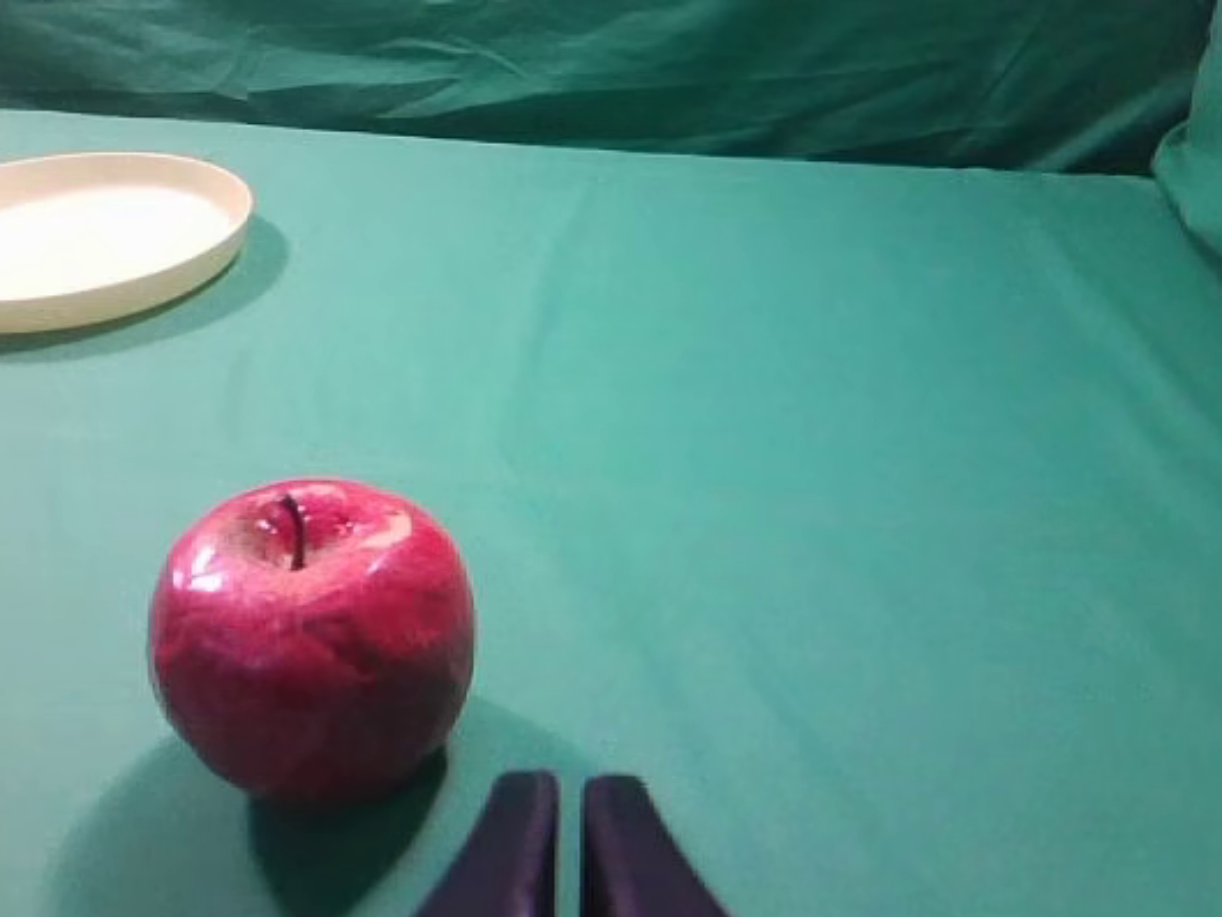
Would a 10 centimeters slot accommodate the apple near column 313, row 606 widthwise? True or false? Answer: true
